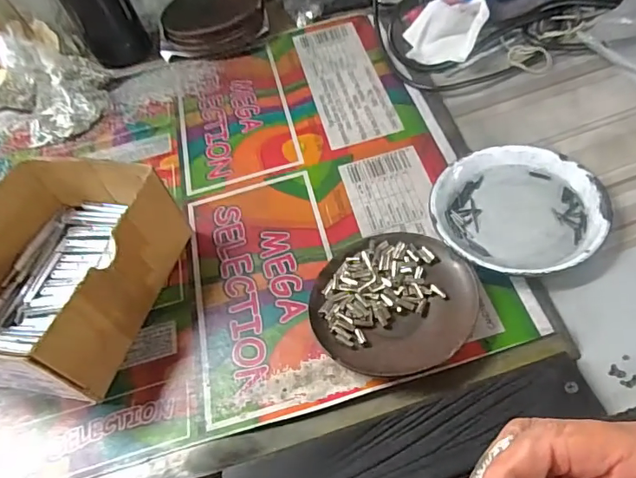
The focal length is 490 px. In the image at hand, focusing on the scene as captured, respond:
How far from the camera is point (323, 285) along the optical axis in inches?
14.00

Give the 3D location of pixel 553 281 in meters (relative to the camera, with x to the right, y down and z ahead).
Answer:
(0.171, 0.030, 0.335)

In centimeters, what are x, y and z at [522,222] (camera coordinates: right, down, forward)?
(16.1, -1.3, 37.3)

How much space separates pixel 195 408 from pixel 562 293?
0.266m

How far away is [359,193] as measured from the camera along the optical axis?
0.430 m

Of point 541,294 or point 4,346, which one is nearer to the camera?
point 541,294

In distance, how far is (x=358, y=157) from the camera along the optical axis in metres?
0.461

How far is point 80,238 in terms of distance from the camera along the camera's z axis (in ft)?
1.472

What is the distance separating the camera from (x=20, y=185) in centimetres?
42.2

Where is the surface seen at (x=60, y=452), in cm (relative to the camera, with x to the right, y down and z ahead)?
(-16.5, 14.0, 33.3)

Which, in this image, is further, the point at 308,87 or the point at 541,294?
the point at 308,87

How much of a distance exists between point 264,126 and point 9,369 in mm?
298

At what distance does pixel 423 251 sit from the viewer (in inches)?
14.14

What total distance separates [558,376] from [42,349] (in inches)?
12.15

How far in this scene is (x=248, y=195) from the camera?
45.5cm

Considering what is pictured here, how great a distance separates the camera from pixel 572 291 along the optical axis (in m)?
0.328

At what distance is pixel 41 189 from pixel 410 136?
1.013ft

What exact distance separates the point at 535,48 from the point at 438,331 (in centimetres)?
35.3

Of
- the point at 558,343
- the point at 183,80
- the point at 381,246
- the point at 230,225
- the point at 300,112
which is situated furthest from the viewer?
the point at 183,80

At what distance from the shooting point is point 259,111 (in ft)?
1.753

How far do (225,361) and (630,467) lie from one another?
0.870ft

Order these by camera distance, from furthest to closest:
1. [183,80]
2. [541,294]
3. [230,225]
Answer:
[183,80] > [230,225] > [541,294]

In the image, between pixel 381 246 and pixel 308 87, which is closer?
pixel 381 246
